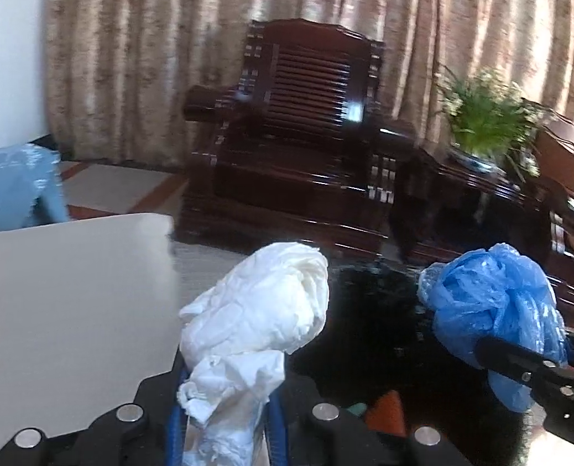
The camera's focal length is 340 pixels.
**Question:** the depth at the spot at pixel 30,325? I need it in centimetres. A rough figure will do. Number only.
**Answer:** 26

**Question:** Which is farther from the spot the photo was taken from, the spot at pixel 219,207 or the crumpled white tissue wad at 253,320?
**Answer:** spot at pixel 219,207

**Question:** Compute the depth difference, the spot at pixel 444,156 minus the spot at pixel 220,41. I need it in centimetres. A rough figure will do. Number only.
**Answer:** -26

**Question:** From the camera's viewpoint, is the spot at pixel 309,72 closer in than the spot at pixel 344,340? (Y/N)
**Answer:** N

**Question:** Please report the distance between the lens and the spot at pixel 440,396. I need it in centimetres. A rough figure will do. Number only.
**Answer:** 38

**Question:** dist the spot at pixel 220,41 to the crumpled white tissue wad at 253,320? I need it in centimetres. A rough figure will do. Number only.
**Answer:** 196

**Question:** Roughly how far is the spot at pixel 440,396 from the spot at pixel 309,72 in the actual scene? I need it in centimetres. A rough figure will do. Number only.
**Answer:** 157

